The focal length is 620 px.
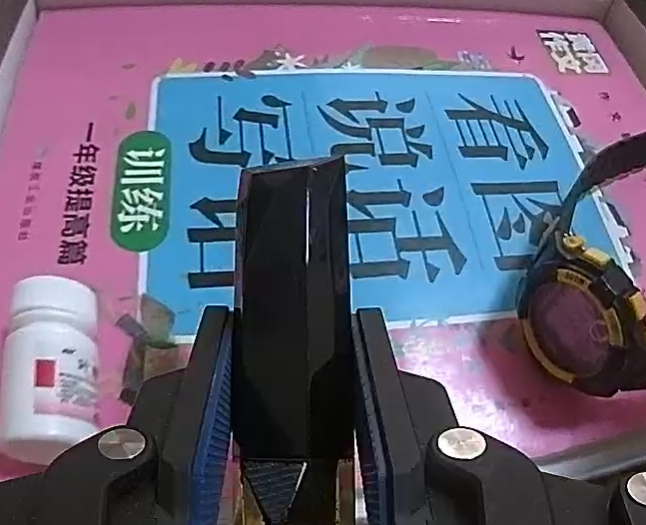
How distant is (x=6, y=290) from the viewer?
0.176 metres

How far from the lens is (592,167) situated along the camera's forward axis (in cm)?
20.3

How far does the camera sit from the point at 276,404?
107 millimetres

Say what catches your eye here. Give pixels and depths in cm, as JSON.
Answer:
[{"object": "pink book", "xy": [108, 51], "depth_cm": 23.6}, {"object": "white pill bottle", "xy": [49, 364], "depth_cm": 14.1}]

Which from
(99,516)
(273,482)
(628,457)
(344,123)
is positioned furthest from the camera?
(344,123)

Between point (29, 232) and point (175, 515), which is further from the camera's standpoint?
point (29, 232)

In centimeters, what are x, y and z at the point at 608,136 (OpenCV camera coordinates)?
(12.5, -5.1, 24.4)

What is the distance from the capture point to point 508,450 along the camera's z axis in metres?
0.078

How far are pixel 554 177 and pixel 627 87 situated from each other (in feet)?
0.272

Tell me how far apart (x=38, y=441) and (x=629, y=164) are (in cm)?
22.5

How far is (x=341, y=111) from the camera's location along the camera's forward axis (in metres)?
0.231

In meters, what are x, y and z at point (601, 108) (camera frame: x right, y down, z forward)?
(0.127, -0.066, 0.252)

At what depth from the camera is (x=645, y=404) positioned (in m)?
0.179

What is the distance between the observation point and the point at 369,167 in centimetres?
21.9

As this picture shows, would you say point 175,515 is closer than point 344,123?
Yes

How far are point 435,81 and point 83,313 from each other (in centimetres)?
17.0

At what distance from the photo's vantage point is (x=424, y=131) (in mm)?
231

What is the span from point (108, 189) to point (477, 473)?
166 millimetres
